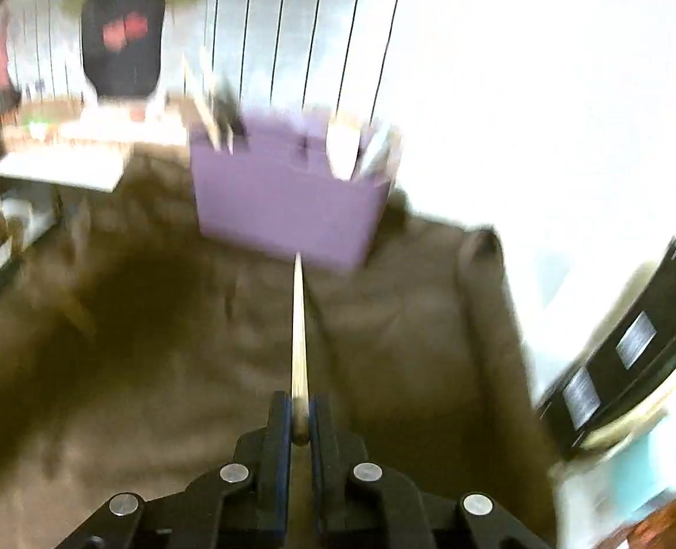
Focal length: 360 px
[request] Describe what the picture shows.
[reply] A black gripper holds a thin pointed stick over a dark brown, cloth-like surface, with a purple container of utensils beyond it and a bright white wall behind.
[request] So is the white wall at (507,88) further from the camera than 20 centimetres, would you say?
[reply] yes
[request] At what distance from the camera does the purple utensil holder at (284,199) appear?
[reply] 30.7 centimetres
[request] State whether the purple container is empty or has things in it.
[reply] The purple container has several utensil-like items in it.
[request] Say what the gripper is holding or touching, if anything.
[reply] The gripper is holding a thin, light-coloured stick with a pointed tip.
